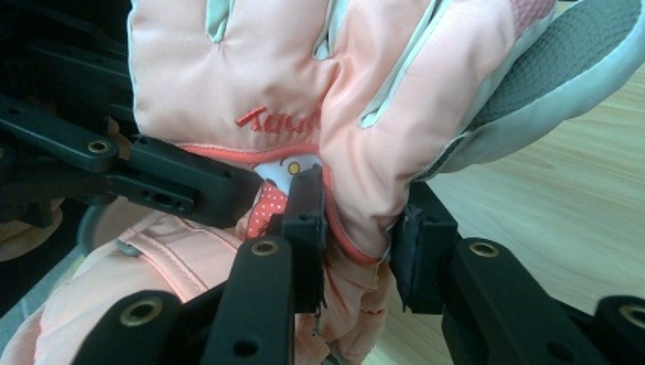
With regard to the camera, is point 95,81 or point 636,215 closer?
point 95,81

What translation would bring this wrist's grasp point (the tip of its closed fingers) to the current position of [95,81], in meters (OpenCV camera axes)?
(-0.096, -0.045, 0.014)

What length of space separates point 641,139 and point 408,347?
0.23 m

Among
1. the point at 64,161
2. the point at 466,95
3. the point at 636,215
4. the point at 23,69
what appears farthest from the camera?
the point at 636,215

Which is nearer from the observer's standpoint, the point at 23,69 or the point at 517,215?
the point at 23,69

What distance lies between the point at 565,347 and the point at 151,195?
0.297 ft

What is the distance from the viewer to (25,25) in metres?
0.12

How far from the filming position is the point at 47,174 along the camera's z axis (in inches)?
3.56

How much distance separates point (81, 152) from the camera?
0.09 m

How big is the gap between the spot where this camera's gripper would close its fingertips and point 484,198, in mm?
195

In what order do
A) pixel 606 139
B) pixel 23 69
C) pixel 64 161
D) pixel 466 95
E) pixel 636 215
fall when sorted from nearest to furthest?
pixel 466 95 < pixel 64 161 < pixel 23 69 < pixel 636 215 < pixel 606 139

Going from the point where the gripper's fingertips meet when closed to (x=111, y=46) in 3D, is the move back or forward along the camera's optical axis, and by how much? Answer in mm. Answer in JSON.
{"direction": "forward", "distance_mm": 24}

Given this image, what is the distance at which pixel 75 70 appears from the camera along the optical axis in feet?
0.40

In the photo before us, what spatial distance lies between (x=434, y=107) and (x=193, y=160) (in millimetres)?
59

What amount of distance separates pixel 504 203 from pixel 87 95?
0.892ft

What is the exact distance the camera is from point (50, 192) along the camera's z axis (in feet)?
0.30

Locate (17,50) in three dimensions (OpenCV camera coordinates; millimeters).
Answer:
(-108, -46, 116)

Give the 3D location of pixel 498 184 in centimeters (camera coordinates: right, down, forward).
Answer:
(14.2, 0.2, 26.6)

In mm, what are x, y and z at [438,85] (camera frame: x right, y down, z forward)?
(24, -20, 67)

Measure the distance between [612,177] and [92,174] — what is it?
311 millimetres

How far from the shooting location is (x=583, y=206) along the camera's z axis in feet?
0.77

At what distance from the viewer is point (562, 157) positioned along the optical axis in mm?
258

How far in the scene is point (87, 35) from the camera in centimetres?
13.3

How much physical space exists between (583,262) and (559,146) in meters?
0.10

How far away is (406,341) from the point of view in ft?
0.77

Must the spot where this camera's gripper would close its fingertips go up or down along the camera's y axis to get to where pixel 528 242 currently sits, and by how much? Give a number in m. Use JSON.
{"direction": "down", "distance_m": 0.037}
